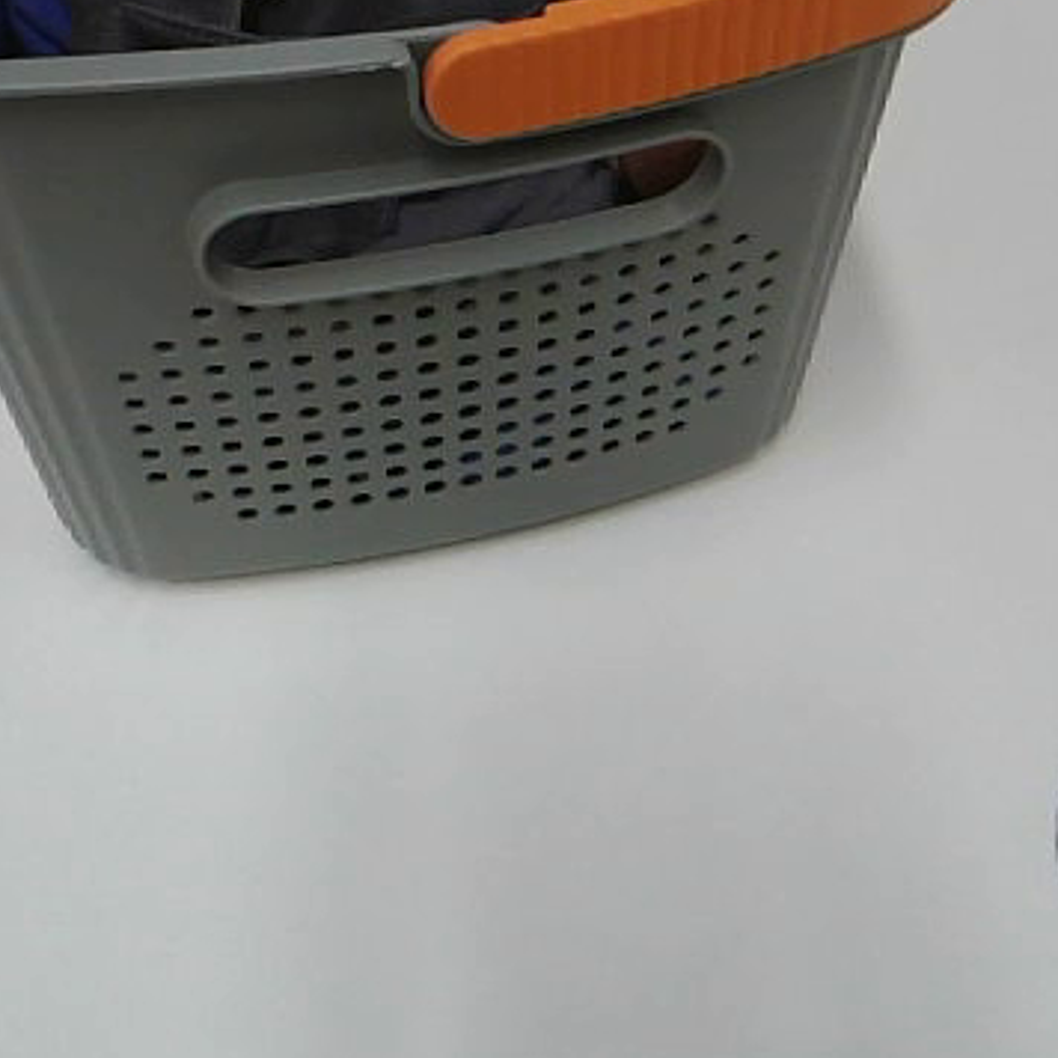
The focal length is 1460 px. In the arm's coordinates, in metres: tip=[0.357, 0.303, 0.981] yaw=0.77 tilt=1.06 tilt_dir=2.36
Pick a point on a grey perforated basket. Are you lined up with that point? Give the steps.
Grey perforated basket: at (444, 390)
Going straight down, the gripper lands: below the image
Gap right in the image ≈ -0.015 m
Gap up in the image ≈ 0.180 m
Image right, in the arm's axes = (cos(yaw), sin(yaw)) = (cos(0.77), sin(0.77)) = (0.718, 0.696)
Image up, in the arm's axes = (-sin(yaw), cos(yaw)) = (-0.696, 0.718)
Move = gap right × image right + gap up × image up = -0.015 × (0.718, 0.696) + 0.180 × (-0.696, 0.718) = (-0.136, 0.119) m
Goal = tip + move = (0.357, 0.303) + (-0.136, 0.119) = (0.221, 0.422) m
Distance to move = √((-0.136)² + 0.119²) = 0.181 m
Lined up (within 0.02 m)? 0.181 ≥ 0.02, so no
